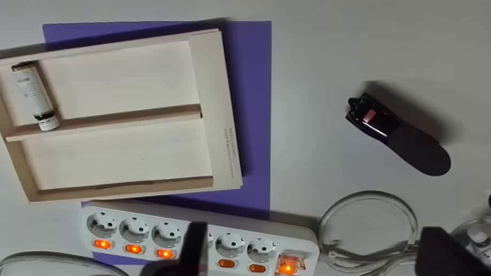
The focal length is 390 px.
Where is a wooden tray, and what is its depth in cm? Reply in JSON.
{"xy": [218, 106], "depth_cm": 45.3}
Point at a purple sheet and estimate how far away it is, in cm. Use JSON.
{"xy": [255, 106], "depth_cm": 46.6}
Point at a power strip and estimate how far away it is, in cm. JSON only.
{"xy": [245, 255], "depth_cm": 51.8}
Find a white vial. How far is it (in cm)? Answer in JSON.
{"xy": [32, 94], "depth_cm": 44.1}
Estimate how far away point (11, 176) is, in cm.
51.9
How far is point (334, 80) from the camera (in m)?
0.450
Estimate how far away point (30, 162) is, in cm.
50.2
